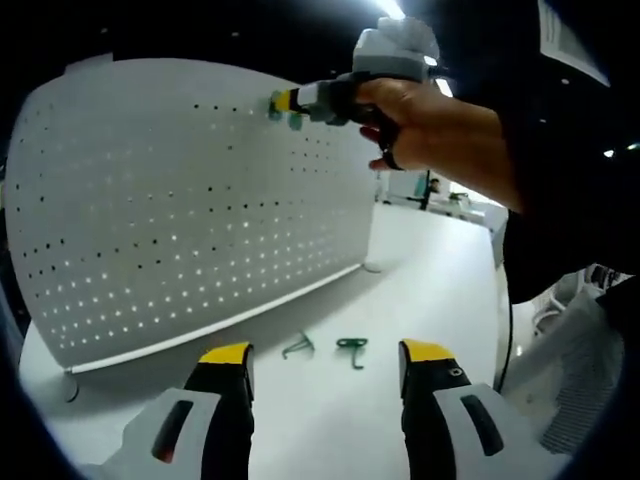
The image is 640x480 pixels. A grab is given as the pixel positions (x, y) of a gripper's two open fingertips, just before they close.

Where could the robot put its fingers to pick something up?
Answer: [[327, 344], [374, 346]]

